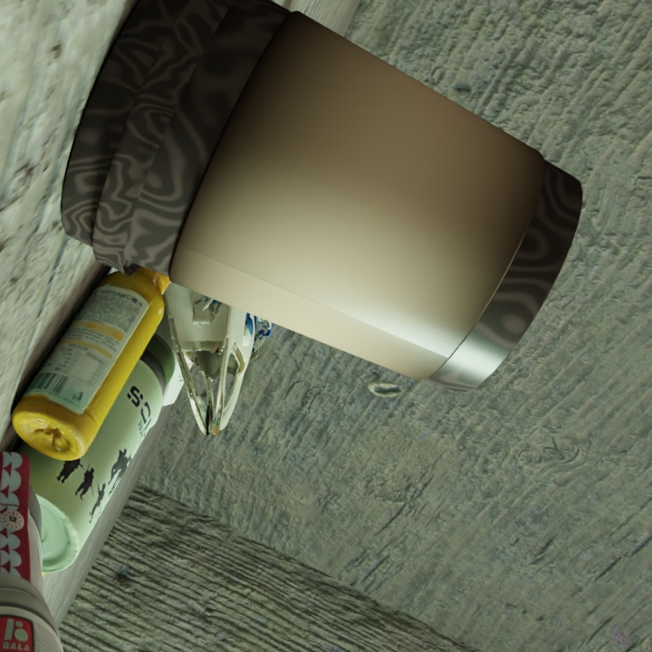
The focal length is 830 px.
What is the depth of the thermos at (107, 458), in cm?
64.8
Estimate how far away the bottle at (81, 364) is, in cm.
57.9
